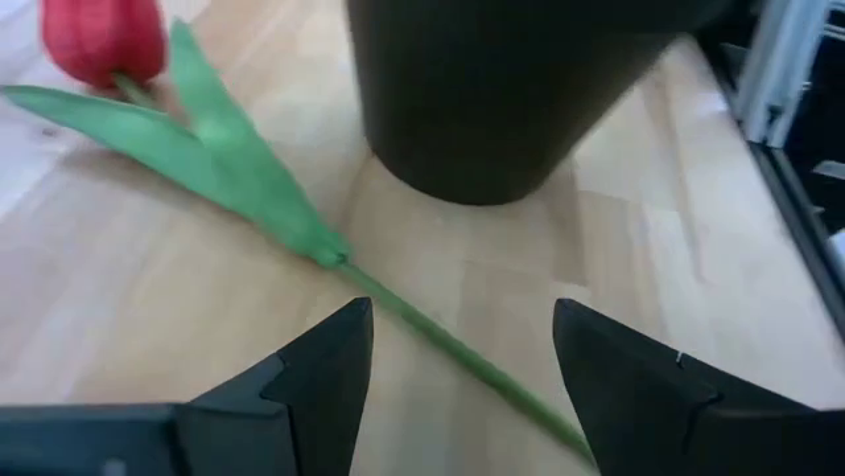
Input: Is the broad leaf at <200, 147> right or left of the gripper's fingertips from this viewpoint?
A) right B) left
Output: B) left
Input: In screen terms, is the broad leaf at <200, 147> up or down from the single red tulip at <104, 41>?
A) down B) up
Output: A) down
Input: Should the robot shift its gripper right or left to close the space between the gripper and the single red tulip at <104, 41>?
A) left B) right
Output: A) left
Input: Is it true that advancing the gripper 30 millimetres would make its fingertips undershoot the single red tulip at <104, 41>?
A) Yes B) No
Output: A) Yes
